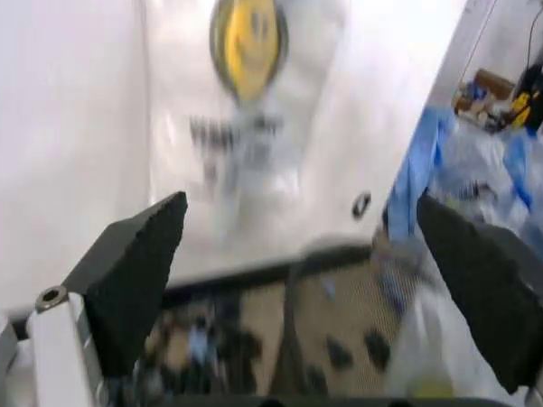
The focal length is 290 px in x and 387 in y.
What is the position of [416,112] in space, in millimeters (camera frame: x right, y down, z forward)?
(347, -162, 688)

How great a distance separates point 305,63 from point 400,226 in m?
0.680

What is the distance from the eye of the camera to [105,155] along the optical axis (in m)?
0.382

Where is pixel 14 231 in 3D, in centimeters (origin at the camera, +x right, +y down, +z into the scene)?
(-31.9, 2.6, 36.7)

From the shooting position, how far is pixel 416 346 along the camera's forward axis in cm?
58.6

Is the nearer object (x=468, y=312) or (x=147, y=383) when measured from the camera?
(x=468, y=312)

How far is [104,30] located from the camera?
1.068 feet

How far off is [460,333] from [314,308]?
0.287 m

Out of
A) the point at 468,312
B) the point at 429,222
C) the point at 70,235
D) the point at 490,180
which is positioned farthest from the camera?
the point at 490,180

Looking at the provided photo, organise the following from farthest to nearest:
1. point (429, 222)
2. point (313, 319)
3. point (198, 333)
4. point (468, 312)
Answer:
point (313, 319)
point (198, 333)
point (429, 222)
point (468, 312)

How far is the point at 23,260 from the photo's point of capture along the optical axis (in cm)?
38.7

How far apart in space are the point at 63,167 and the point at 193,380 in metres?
0.290

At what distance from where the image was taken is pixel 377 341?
643 mm

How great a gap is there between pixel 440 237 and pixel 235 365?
1.449 ft

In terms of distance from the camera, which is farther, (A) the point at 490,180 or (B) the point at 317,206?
(A) the point at 490,180

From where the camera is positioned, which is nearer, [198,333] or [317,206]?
[198,333]

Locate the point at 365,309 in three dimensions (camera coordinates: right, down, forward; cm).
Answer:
(22.9, 19.4, 70.5)

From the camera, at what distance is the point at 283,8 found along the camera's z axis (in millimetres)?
398

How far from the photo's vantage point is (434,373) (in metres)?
0.567

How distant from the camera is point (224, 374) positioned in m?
0.471

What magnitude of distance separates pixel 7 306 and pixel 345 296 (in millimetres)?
632

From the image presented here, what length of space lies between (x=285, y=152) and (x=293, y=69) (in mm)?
104

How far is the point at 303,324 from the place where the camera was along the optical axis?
0.622 m
